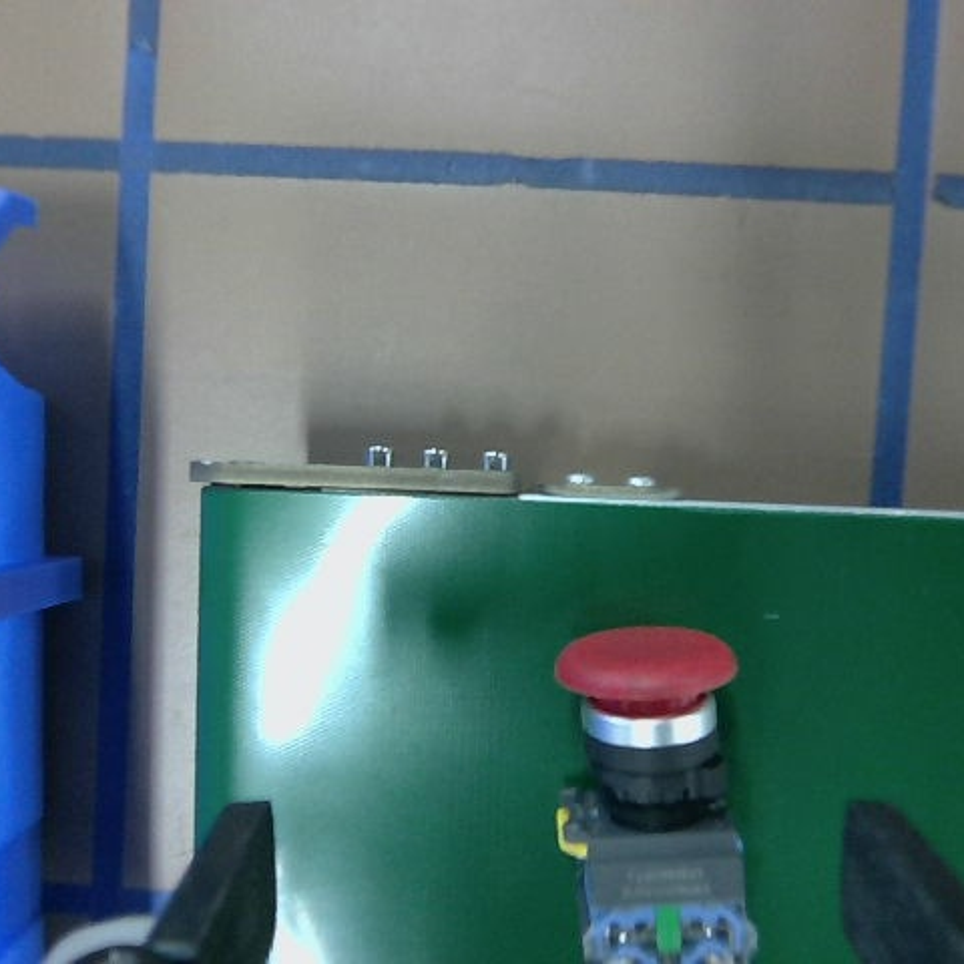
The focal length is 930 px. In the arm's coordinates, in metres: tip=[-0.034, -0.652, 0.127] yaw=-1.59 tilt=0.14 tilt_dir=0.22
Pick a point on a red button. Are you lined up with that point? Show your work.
Red button: at (639, 671)
Spot straight below the gripper: (559, 729)
Error right in the image ≈ 0.019 m
Error up in the image ≈ 0.015 m
Image right, in the arm's axes = (cos(yaw), sin(yaw)) = (cos(-1.59), sin(-1.59)) = (-0.019, -1.000)
Image up, in the arm's axes = (-sin(yaw), cos(yaw)) = (1.000, -0.019)
Move = error right · image right + error up · image up = 0.019 · (-0.019, -1.000) + 0.015 · (1.000, -0.019) = (0.015, -0.019) m
New position = tip + move = (-0.034, -0.652) + (0.015, -0.019) = (-0.019, -0.671) m
Distance to move = √(0.015² + (-0.019)²) = 0.024 m
Lined up (within 0.02 m)? 0.024 ≥ 0.02, so no
